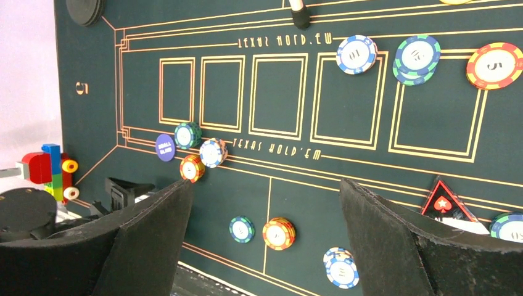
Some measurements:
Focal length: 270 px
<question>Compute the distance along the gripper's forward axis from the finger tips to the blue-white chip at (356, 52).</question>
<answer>18.6 centimeters</answer>
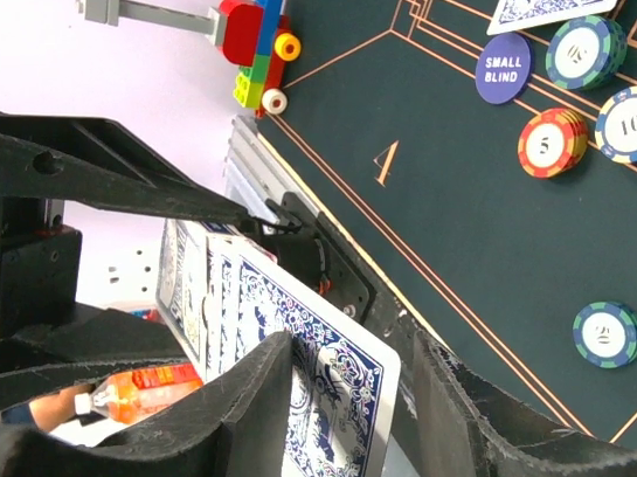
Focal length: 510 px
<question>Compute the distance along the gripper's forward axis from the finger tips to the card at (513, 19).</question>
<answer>26.3 centimeters</answer>
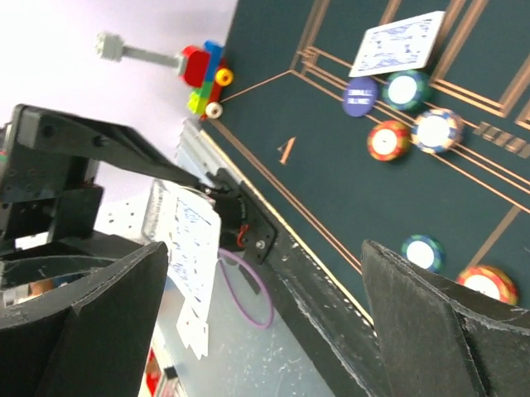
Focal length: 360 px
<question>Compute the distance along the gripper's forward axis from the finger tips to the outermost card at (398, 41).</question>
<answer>29.4 centimeters</answer>
